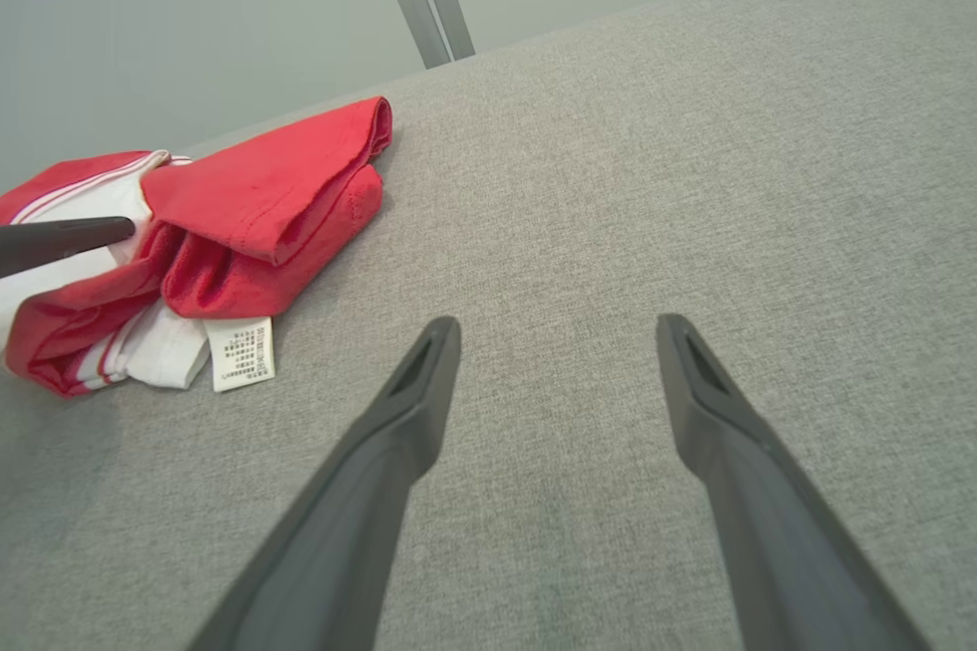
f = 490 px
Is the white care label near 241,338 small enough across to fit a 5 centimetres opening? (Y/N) Y
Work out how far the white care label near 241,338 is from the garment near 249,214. Just about 5.2 centimetres.
